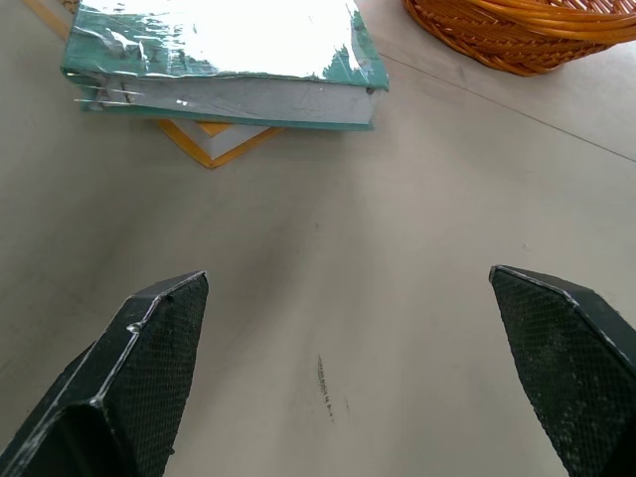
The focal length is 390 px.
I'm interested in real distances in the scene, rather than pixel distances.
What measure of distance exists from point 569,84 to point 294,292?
0.339m

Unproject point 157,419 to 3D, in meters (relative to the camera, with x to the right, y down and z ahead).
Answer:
(-0.028, 0.033, 0.070)

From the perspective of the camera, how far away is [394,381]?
167mm

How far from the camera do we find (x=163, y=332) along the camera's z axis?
7.4 cm

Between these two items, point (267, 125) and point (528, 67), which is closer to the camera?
point (267, 125)

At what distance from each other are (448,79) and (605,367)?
300mm

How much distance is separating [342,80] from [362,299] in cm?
11.1

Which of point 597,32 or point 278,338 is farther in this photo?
point 597,32

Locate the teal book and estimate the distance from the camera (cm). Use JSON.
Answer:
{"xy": [225, 56], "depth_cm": 18.9}

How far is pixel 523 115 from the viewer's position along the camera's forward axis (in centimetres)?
30.9

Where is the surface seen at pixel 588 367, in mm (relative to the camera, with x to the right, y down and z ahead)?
(47, 22, 65)

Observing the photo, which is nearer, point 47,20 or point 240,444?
point 240,444

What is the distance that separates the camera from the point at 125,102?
0.583 feet

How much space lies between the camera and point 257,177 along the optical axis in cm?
21.9

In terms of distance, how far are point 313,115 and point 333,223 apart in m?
0.059

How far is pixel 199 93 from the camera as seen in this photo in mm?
185

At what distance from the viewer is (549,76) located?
35.6 cm

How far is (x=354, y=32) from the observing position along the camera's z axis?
0.233 metres
